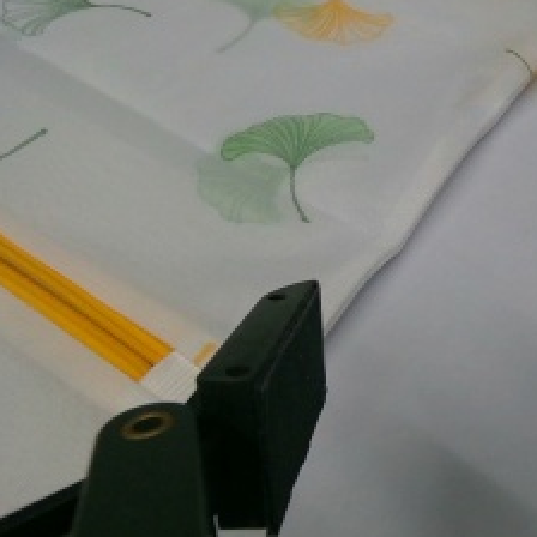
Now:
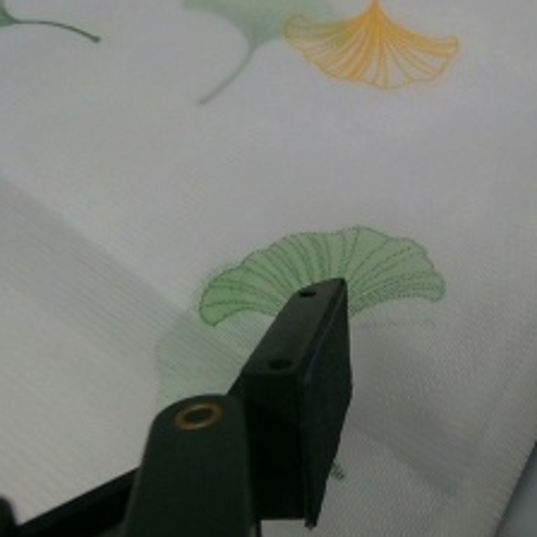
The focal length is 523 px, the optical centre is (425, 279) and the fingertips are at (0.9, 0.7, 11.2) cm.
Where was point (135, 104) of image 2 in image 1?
[175, 51]
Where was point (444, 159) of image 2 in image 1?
[385, 79]
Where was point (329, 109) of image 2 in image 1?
[308, 53]
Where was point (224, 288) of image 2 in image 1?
[236, 142]
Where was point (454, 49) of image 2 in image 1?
[388, 21]
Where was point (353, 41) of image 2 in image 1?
[321, 17]
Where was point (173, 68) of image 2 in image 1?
[200, 30]
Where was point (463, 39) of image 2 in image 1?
[395, 15]
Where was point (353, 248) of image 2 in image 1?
[323, 125]
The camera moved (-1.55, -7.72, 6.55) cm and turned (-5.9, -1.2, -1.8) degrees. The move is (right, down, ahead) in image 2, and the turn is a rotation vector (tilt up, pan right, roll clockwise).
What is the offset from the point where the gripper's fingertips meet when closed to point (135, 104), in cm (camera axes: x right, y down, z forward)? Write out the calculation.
Same point in image 1: (175, 51)
Lens distortion: small
Without the rotation = (175, 51) rotated by (5.9, 1.2, 1.8) degrees = (184, -22)
Disparity in y = -22 - 104 = -126 px
Pixels from centre = -22 - 279 = -301 px
Depth = (focal length * move down - pixels from centre * move ahead) / disparity = (523 * (-7.72) - (-301) * 6.55) / (-126) = (-4037.56 - (-1971.55)) / (-126) = -2066.01 / (-126) = 16.4 cm
Right of the camera: about -9.2 cm
Down from the camera: about -5.6 cm
Offset = (right, down, depth) - fingertips = (-9.2, -5.6, 16.4) - (0.9, 0.7, 11.2) = (-10.1, -6.3, 5.2) cm
Would the fingertips close on that exact spot? no
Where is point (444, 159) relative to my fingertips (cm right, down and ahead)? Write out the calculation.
Same point in image 1: (385, 79)
Lens distortion: small
Without the rotation = (385, 79) rotated by (5.9, 1.2, 1.8) degrees = (402, 14)
Disparity in y = 14 - 159 = -145 px
Pixels from centre = 14 - 279 = -265 px
Depth = (focal length * move down - pixels from centre * move ahead) / disparity = (523 * (-7.72) - (-265) * 6.55) / (-145) = (-4037.56 - (-1735.75)) / (-145) = -2301.81 / (-145) = 15.9 cm
Right of the camera = (x - centre x) * depth / focal length = (444 - 425) * 15.9 / 523 = 0.6 cm
Down from the camera = (y - centre y) * depth / focal length = (159 - 279) * 15.9 / 523 = -3.6 cm
Offset = (right, down, depth) - fingertips = (0.6, -3.6, 15.9) - (0.9, 0.7, 11.2) = (-0.3, -4.3, 4.7) cm
Would the fingertips close on that exact spot? no
